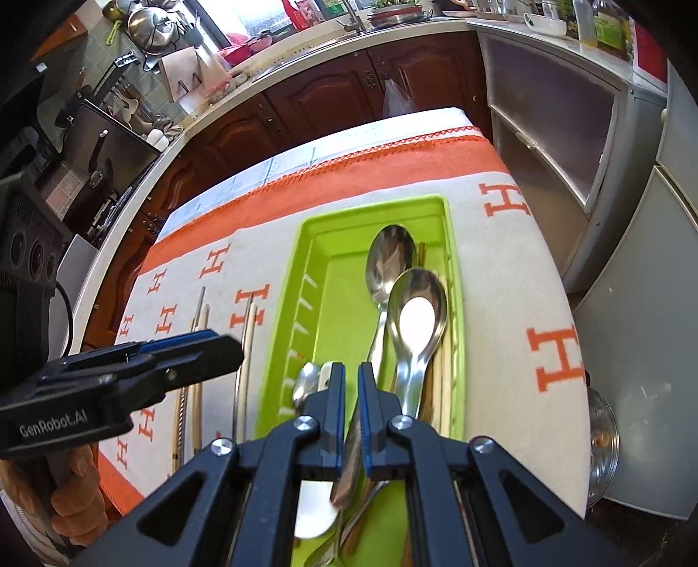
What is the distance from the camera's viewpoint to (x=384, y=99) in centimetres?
70.3

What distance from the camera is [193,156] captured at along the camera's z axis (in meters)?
0.769

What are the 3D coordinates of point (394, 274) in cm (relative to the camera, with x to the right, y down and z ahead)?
(3.1, -1.8, 18.5)

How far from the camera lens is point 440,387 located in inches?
6.00

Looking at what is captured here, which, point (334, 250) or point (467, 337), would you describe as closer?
point (467, 337)

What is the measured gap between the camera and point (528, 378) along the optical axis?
138 mm

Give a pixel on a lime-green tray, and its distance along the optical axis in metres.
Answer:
[318, 244], 0.223 metres

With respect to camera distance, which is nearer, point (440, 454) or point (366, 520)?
point (440, 454)

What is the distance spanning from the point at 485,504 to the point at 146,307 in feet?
1.608

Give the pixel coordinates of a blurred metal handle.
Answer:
(346, 462)

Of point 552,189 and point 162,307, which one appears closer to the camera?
point 162,307

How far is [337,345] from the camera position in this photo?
7.80 inches

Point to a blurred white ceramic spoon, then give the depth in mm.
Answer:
(314, 510), 134 mm

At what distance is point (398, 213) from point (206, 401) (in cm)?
24.4

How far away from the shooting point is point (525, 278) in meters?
0.167

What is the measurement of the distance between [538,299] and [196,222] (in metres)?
0.502

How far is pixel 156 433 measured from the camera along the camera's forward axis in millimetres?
227

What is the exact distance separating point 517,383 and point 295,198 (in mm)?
306

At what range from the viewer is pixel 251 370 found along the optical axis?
0.218 meters

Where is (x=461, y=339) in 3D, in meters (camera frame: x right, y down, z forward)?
(0.055, 0.019, 0.123)
